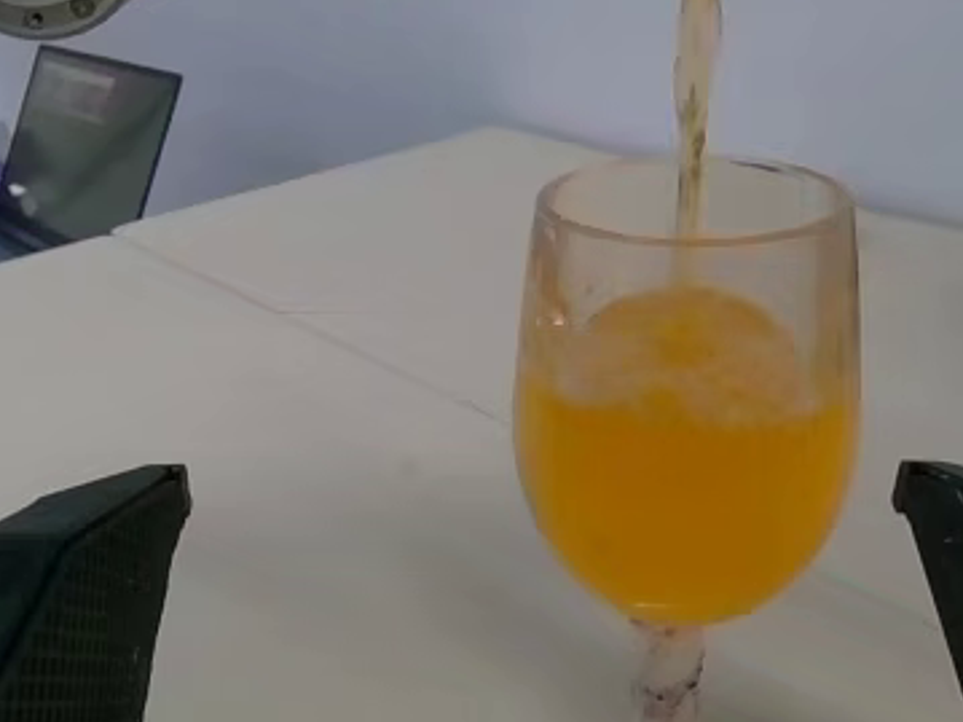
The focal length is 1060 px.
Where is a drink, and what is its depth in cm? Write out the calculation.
Location: (685, 452)
Edges: (519, 454), (851, 454)
Apparent span = 851 - 519 = 332 px
True span: about 6.2 cm
Distance = focal length * true span / apparent span = 1060 * 6.2 / 332 = 19.8 cm
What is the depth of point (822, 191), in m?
0.204
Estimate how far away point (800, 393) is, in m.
0.185
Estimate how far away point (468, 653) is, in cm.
32.8
